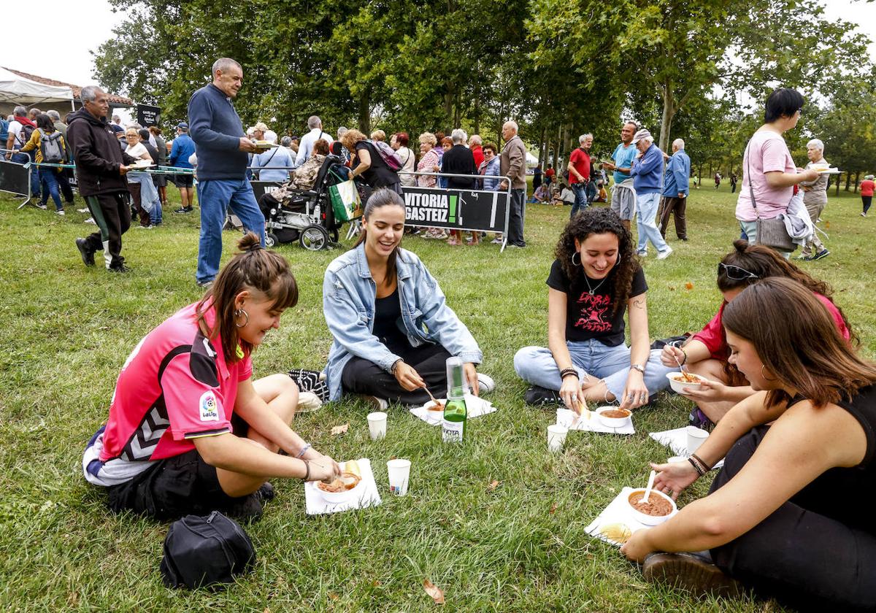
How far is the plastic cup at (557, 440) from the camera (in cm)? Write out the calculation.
Edges: (557, 424), (557, 452)
True span ≈ 15.2 cm
Apparent span = 452 − 424 = 28 px
Focal length ≈ 540 px
Depth = focal length × true span / apparent span = 540 × 15.2 / 28 = 293.1 cm
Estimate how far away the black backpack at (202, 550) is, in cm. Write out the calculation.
Edges: (163, 551), (255, 551)
True span ≈ 33.3 cm
Apparent span = 255 − 163 = 92 px
Depth = focal length × true span / apparent span = 540 × 33.3 / 92 = 195.5 cm
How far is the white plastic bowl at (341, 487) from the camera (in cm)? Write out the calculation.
Edges: (320, 496), (361, 479)
True span ≈ 19.0 cm
Apparent span = √((361 − 320)² + (496 − 479)²) = 44 px
Depth = focal length × true span / apparent span = 540 × 19.0 / 44 = 233.2 cm
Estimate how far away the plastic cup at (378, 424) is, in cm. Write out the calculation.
Edges: (377, 411), (377, 439)
True span ≈ 15.6 cm
Apparent span = 439 − 411 = 28 px
Depth = focal length × true span / apparent span = 540 × 15.6 / 28 = 300.9 cm
